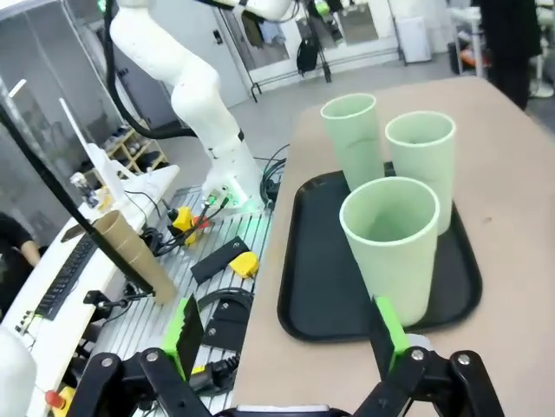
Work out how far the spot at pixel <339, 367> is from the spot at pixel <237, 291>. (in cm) 36.2 cm.
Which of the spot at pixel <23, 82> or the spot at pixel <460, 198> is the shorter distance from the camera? The spot at pixel <460, 198>.
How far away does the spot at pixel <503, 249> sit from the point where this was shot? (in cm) 34.8 cm.
